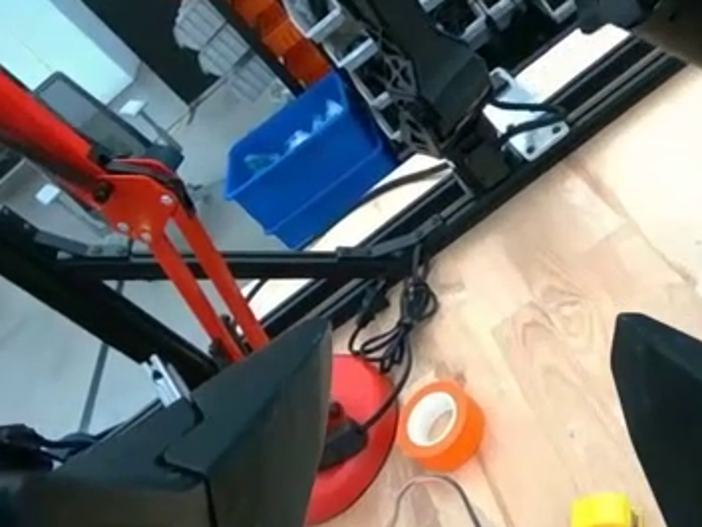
What distance separates the spot at pixel 486,482 from the camera (cm)? Return JSON.
Answer: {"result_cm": 44.6}
What distance separates the spot at pixel 6,116 from the camera (cm)? Return JSON.
Answer: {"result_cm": 33.2}
What distance separates the spot at pixel 172,376 from the camera (cm)? Return JSON.
Answer: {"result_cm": 64.5}
What distance separates the spot at pixel 223,484 from the camera (cm)? Return JSON.
Answer: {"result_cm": 6.3}
What distance separates the spot at pixel 90,351 from the camera (cm)? Return JSON.
Answer: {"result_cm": 325.8}
What distance separates the spot at pixel 86,110 from the camera (cm)? Return JSON.
Answer: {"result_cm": 332.0}
Tell me the distance from the camera to the spot at pixel 110,245. I need it in cm. Return JSON.
Answer: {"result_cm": 59.0}
